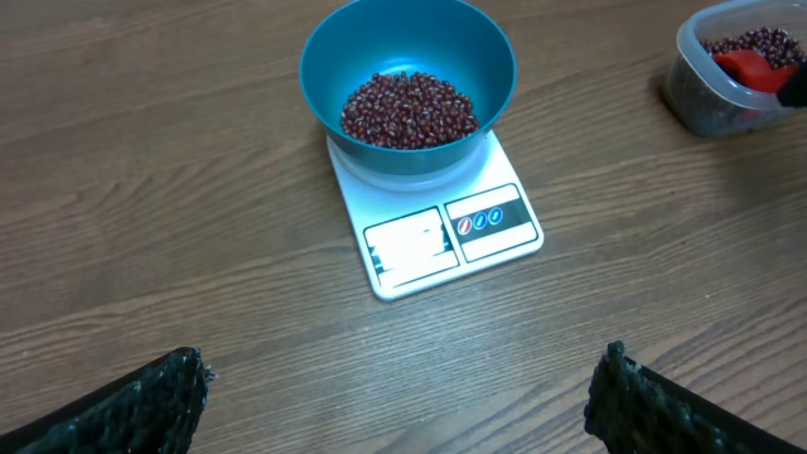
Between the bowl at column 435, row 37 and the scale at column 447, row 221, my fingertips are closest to the scale.
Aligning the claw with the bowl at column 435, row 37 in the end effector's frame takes 0.028 m right and 0.064 m up.
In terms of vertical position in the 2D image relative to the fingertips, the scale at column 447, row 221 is further up.
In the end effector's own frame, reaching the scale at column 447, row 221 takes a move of 0.036 m right, 0.077 m down and 0.246 m forward.
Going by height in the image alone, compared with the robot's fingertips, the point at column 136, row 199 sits higher.
